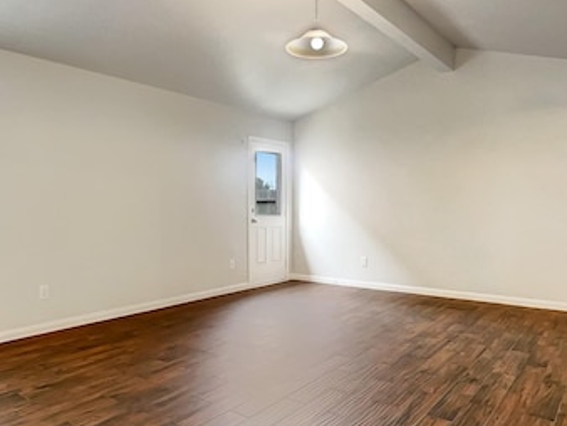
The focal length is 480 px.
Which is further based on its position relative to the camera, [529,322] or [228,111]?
[228,111]

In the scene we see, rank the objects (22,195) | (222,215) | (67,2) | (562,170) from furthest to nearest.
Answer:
(222,215) > (562,170) > (22,195) > (67,2)

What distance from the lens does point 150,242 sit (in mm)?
5468

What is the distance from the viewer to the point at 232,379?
325 cm

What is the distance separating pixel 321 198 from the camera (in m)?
7.31

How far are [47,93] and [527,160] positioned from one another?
200 inches

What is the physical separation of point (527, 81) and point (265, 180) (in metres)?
3.58

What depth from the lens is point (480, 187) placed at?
19.5ft

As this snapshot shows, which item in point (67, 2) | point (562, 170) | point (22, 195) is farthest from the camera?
point (562, 170)

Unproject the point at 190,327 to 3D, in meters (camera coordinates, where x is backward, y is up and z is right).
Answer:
(-4.67, -1.14, -0.91)

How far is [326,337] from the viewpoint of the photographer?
428 cm

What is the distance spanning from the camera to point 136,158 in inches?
210

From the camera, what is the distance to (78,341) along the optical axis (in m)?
4.21

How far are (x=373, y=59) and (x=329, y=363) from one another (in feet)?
12.4

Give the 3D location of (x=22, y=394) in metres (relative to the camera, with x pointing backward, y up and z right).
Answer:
(-3.01, -1.16, -1.65)

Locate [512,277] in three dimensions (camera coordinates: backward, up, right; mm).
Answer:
(-5672, -791, 2742)

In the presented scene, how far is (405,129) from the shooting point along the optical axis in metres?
6.54

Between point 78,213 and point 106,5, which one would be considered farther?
point 78,213

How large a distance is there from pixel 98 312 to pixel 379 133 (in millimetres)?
4256

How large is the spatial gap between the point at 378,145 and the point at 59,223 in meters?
4.16

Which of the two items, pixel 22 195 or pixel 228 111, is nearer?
pixel 22 195

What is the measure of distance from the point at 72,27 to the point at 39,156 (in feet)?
3.89

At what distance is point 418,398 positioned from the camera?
290cm
